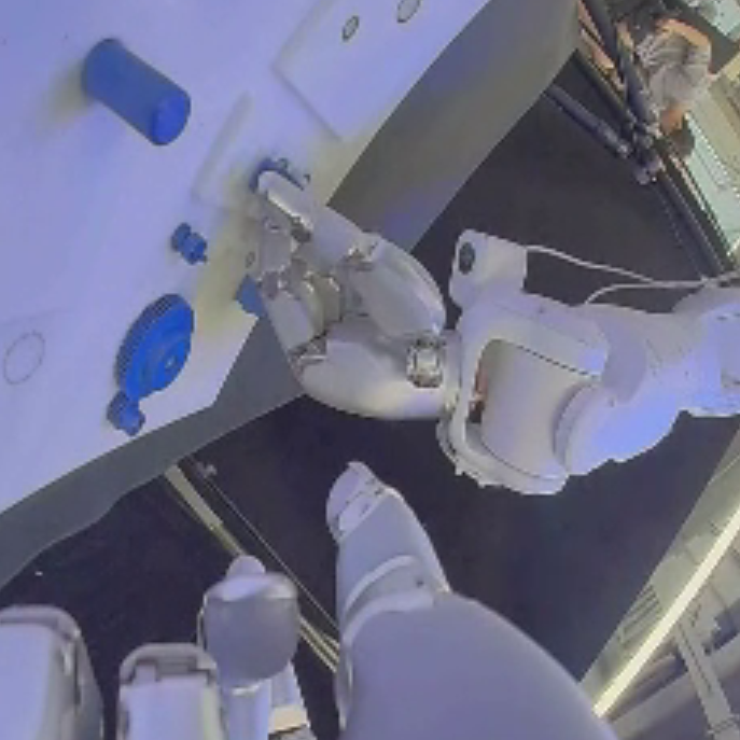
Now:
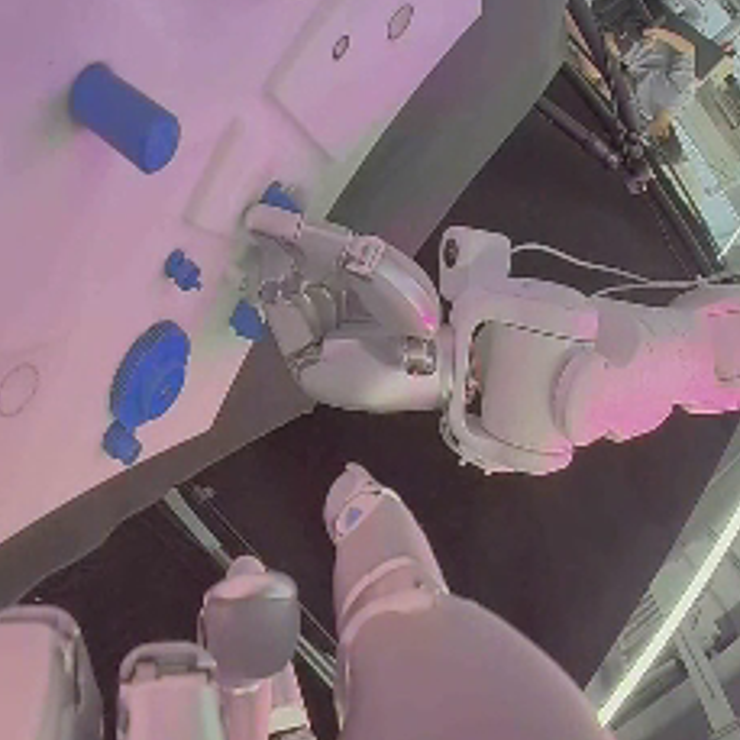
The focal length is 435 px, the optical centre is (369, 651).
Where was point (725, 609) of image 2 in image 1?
[725, 605]
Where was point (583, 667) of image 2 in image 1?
[581, 657]
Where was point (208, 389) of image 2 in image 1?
[212, 364]
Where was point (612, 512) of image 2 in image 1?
[614, 502]
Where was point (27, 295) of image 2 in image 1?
[37, 263]
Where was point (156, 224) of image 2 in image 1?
[164, 197]
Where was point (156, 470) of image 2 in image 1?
[159, 443]
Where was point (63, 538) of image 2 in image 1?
[66, 507]
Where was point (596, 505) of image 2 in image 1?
[598, 495]
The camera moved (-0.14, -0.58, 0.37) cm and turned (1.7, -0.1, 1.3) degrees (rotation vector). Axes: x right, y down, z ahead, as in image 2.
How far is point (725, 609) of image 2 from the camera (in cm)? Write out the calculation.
Same point in image 1: (725, 605)
Lens distortion: too large to triangulate
Depth ≈ 282.7 cm
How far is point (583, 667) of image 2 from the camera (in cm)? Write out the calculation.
Same point in image 1: (581, 657)
Lens distortion: too large to triangulate
Depth ≈ 130.2 cm
